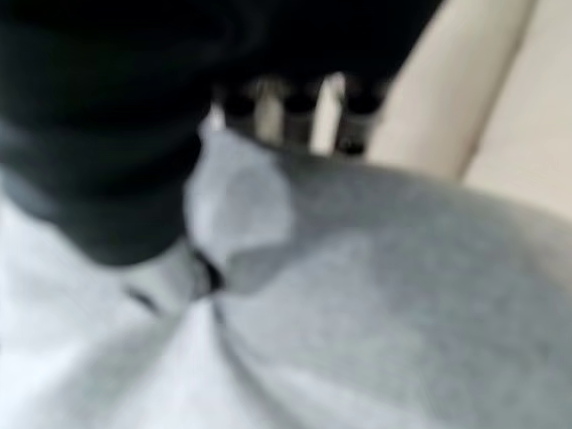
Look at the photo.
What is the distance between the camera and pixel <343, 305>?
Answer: 9.2 cm
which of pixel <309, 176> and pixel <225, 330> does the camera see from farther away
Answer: Pixel <309, 176>
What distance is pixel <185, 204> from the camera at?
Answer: 7.4 cm
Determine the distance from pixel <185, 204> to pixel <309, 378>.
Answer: 5.3 cm
